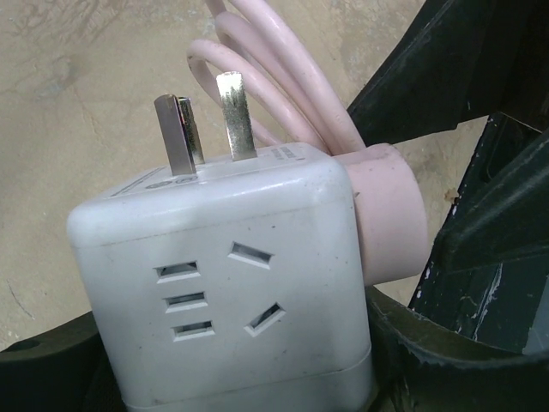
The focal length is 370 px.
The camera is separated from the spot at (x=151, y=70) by 32 centimetres.
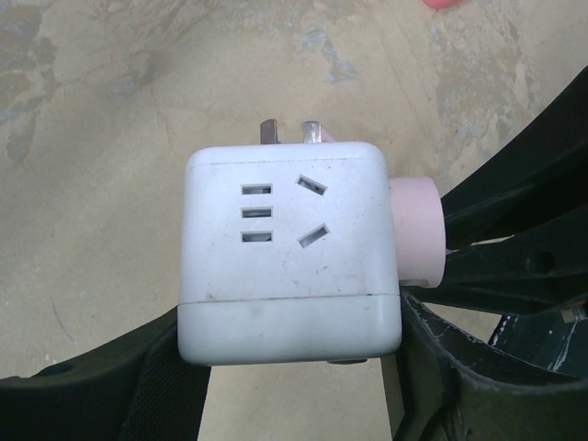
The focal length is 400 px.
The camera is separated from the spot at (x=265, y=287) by 10 centimetres.
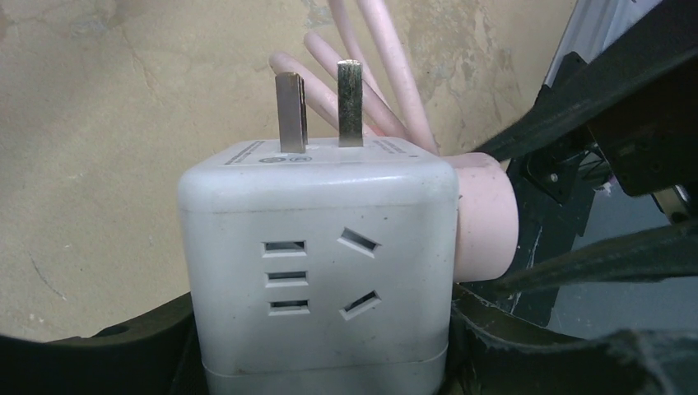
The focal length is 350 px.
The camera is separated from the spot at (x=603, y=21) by 50 centimetres.
